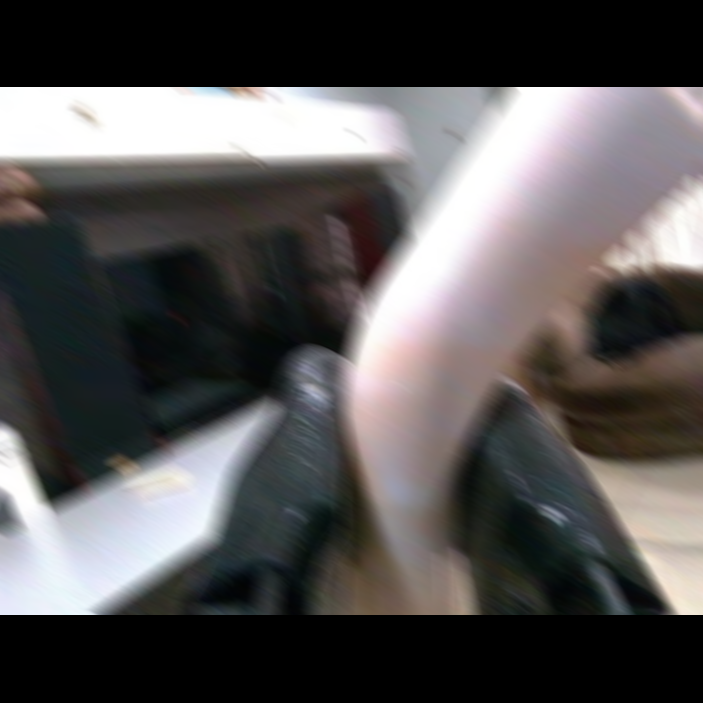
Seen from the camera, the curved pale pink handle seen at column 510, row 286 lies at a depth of 6 cm.
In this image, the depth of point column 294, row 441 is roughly 6 cm.
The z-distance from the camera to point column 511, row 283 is 6 cm.
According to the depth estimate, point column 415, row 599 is 7 cm from the camera.
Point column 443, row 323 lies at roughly 6 cm from the camera.
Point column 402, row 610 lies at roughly 8 cm from the camera.
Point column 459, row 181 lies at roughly 6 cm from the camera.
